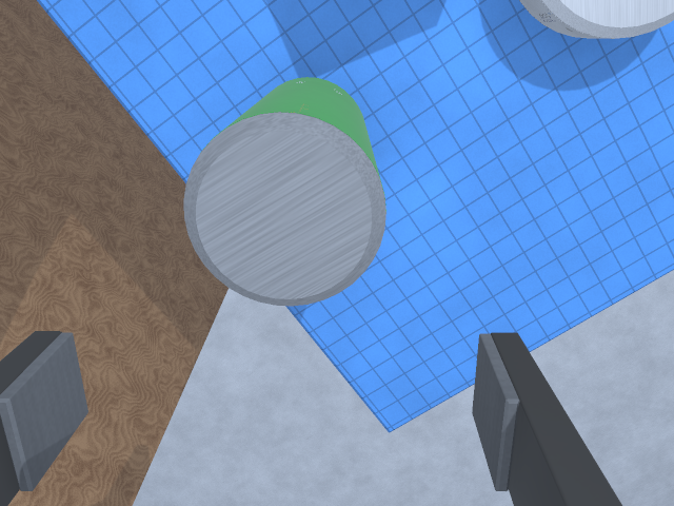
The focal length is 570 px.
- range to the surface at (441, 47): 25.8 centimetres
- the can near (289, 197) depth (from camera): 14.5 centimetres
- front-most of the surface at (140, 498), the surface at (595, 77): the surface at (595, 77)
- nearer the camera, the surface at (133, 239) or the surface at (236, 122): the surface at (236, 122)
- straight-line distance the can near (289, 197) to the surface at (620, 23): 16.5 centimetres
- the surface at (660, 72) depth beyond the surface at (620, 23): 4.0 centimetres
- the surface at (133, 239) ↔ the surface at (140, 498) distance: 84.7 centimetres
